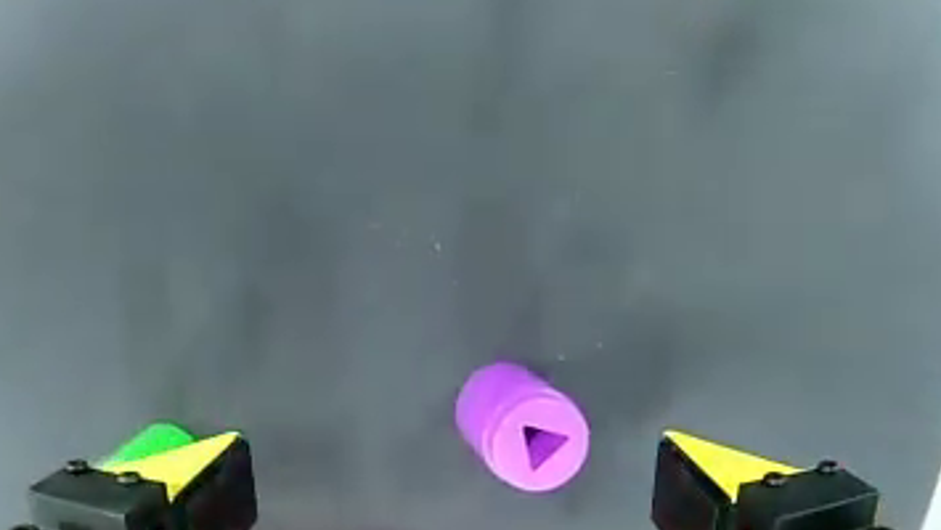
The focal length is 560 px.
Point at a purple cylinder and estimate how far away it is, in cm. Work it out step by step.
Position in the image: (523, 427)
Edge pixels: (491, 473), (550, 385)
Span in the image = sqrt((550 - 491)**2 + (473 - 385)**2) = 106 px
Real span ~ 3.1 cm
Depth = focal length * real span / span in the image = 560 * 3.1 / 106 = 16.4 cm
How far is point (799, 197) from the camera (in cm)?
22.8
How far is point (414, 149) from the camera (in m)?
0.204
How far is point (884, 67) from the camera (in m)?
0.246
